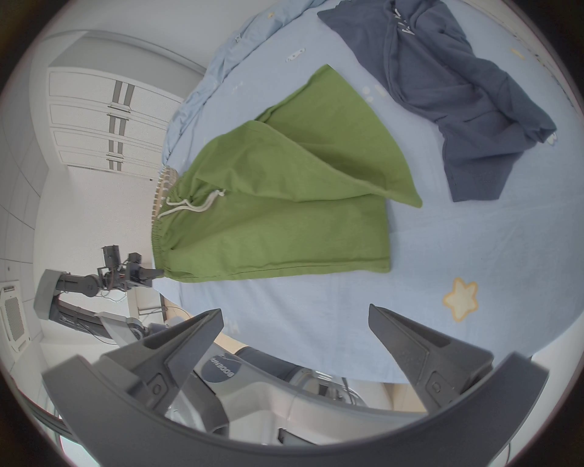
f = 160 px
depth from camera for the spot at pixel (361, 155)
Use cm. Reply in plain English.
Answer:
14 centimetres from the camera.
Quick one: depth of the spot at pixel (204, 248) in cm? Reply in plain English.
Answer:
Looks like 25 centimetres.
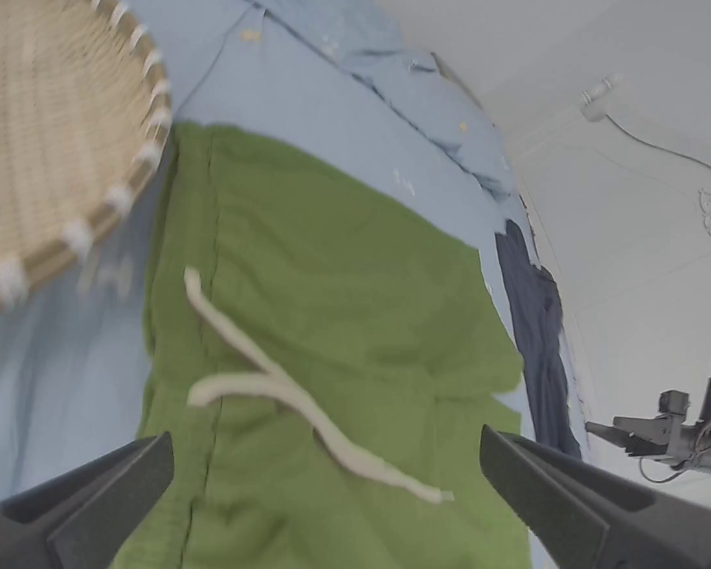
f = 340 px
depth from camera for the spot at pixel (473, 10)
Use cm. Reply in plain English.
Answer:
122 centimetres from the camera.
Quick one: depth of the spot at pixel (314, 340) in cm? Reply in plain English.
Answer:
Looks like 22 centimetres.
